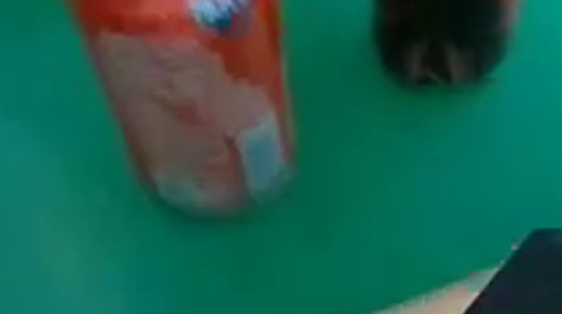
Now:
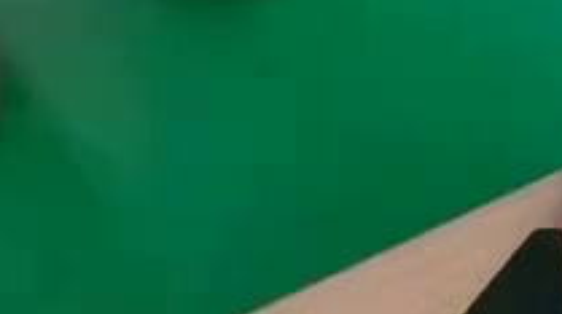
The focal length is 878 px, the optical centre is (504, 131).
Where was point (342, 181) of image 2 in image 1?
[532, 216]
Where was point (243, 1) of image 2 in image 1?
[455, 99]
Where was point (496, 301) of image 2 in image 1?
on the gripper
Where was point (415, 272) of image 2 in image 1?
out of view
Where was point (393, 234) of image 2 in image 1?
out of view
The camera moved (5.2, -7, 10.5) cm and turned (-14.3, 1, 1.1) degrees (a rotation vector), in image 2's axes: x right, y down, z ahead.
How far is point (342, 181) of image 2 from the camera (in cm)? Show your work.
In image 1: (532, 216)
Lens distortion: small
Corrected for the turn = (532, 216) rotated by (14.3, -1, -1.1) degrees = (516, -5)
Disparity in y = -5 - 181 = -186 px
Pixels from centre = -5 - 131 = -136 px
Depth = (focal length * move down - pixels from centre * move ahead) / disparity = (878 * (-7) - (-136) * 10.5) / (-186) = (-6146 - (-1428)) / (-186) = -4718 / (-186) = 25.4 cm
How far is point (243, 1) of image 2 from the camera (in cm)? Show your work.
In image 1: (455, 99)
Lens distortion: small
Corrected for the turn = (455, 99) rotated by (14.3, -1, -1.1) degrees = (434, -126)
Disparity in x = 434 - 243 = 191 px
Pixels from centre = 434 - 504 = -70 px
Depth = (focal length * move right - pixels from centre * move ahead) / disparity = (878 * 5.2 - (-70) * 10.5) / 191 = (4565.6 - (-735)) / 191 = 5300.6 / 191 = 27.8 cm
